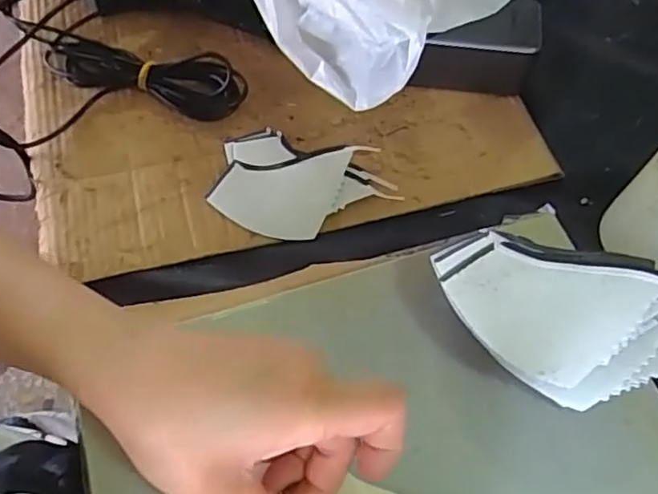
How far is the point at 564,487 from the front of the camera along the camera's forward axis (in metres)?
0.30

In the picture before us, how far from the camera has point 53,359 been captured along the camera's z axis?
0.25 metres

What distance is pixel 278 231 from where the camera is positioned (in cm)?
40.7

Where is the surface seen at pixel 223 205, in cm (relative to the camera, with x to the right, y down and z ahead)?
(-7.1, -2.8, 41.4)

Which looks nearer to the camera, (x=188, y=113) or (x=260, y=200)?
(x=260, y=200)

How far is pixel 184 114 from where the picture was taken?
1.494 ft

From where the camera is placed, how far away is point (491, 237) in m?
0.32

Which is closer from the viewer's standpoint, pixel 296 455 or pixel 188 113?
pixel 296 455

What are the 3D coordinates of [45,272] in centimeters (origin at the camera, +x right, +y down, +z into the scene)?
(-12.8, 1.1, 27.9)

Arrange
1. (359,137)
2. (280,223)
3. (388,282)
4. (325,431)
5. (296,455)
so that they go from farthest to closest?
(359,137), (280,223), (388,282), (296,455), (325,431)

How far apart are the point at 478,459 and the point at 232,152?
0.27m

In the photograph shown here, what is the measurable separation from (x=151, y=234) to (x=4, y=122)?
3.698 ft

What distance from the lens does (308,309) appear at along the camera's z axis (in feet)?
1.12

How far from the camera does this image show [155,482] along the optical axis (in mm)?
245

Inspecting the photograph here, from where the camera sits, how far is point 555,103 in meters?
0.48

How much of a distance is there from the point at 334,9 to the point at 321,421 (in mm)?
219

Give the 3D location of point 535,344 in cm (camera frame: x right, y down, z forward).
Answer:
(9.8, 4.6, 29.0)

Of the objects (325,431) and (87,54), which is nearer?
(325,431)

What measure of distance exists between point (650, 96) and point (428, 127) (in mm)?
182

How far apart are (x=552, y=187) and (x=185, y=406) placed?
0.31 meters

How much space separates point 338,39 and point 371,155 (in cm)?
9.6

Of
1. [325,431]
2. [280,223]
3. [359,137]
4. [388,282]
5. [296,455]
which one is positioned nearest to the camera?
[325,431]

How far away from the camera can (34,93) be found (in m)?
0.46
